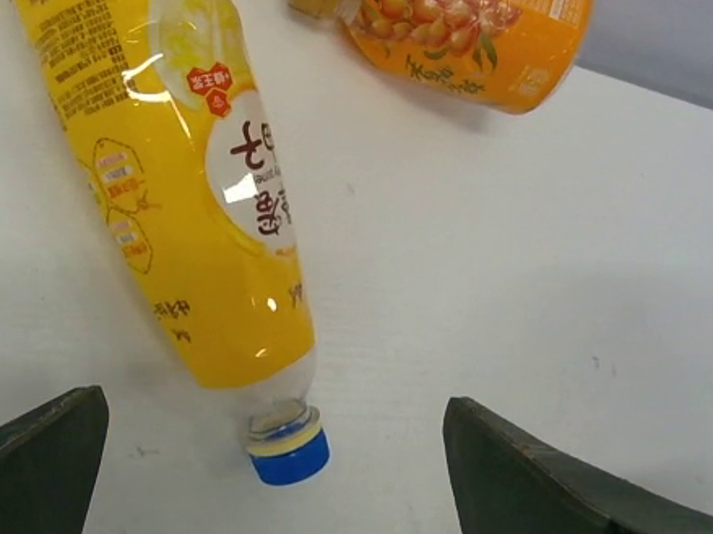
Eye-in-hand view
Question: Drag the orange bottle at (471, 18) horizontally toward the nearest side edge of the frame. Which of its sides is at the back, left or right? Answer in JSON.
Answer: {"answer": "left"}

Question: If the gripper must move away from the yellow bottle at (129, 20), should it shift left or right in this view? Answer in JSON.
Answer: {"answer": "right"}

Question: Which direction, right or left, in the image should the orange bottle at (471, 18) be carried to place it onto the yellow bottle at (129, 20)? Answer in JSON.
Answer: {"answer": "left"}

